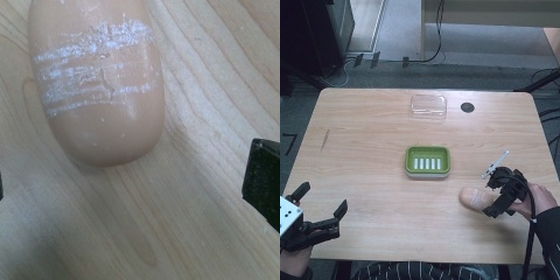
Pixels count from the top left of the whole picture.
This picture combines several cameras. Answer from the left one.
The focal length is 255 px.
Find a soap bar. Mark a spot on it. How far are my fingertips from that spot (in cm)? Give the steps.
Where the fingertips would meet: at (128, 154), depth ~ 11.2 cm
Soap bar: at (98, 82), depth ~ 10.7 cm
Ahead = object depth - fingertip depth = 10.7 - 11.2 = -0.5 cm
Right of the fingertips ~ -1.3 cm
Down from the fingertips ~ -3.1 cm
Straight-line distance = sqrt(ahead**2 + right**2 + down**2) = sqrt((-0.5)**2 + (-1.3)**2 + (-3.1)**2) = 3.4 cm
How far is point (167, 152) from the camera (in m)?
0.136
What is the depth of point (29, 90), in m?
0.134
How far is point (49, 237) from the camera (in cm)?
14.3
